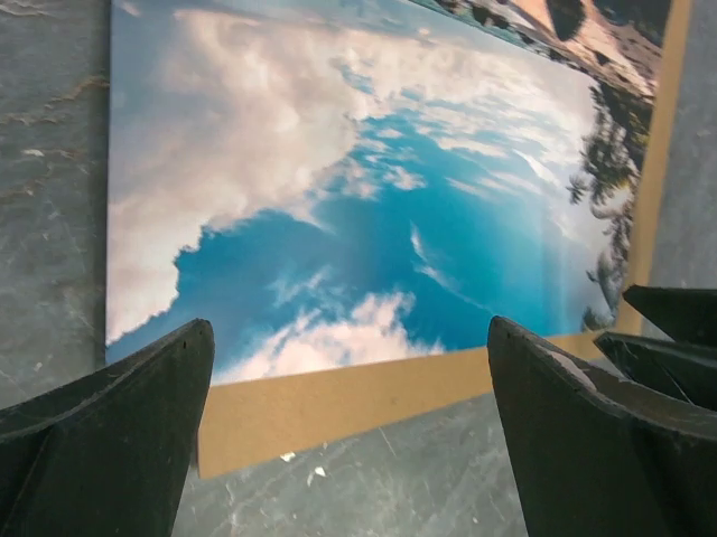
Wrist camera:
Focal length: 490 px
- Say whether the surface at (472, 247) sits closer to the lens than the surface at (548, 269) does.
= yes
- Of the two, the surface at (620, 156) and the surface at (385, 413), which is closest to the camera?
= surface at (385, 413)
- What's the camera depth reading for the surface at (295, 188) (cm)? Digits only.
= 22.3
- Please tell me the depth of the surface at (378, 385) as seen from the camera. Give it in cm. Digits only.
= 27.2
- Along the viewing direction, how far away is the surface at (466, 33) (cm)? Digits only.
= 26.7
